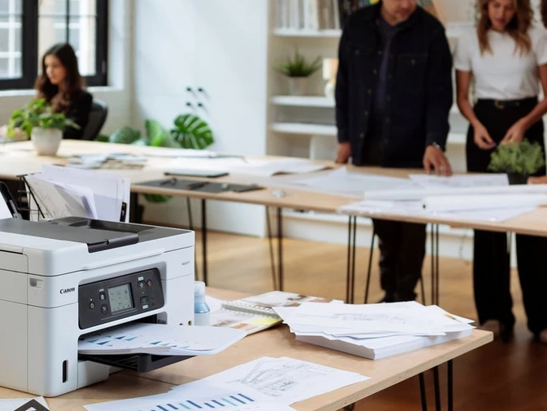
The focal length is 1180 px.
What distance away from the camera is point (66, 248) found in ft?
6.00

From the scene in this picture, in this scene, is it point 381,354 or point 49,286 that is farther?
point 381,354

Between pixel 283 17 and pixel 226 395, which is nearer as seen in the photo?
pixel 226 395

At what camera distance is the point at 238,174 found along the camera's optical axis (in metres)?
4.75

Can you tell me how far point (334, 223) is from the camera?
7.18m

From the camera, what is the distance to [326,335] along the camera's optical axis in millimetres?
2190

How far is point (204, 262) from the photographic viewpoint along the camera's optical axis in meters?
5.42

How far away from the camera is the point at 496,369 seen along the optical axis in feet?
14.5

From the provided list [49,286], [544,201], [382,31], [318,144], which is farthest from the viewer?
[318,144]

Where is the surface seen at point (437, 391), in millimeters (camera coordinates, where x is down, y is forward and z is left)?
(383, 2436, -339)

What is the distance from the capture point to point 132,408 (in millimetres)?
1833

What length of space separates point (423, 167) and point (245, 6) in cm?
255

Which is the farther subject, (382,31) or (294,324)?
(382,31)

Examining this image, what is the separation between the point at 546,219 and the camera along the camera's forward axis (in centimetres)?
360

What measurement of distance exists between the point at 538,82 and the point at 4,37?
358 cm

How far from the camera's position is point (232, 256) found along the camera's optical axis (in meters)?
6.80

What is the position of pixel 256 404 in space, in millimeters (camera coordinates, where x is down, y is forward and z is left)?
(313, 1854, 26)

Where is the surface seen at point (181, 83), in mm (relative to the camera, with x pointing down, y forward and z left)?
(-786, 7602, 591)

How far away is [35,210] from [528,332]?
124 inches

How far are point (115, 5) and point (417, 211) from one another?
14.6ft

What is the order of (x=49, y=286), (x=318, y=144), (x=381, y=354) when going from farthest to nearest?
1. (x=318, y=144)
2. (x=381, y=354)
3. (x=49, y=286)

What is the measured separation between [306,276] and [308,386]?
4238 millimetres

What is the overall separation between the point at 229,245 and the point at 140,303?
518 centimetres
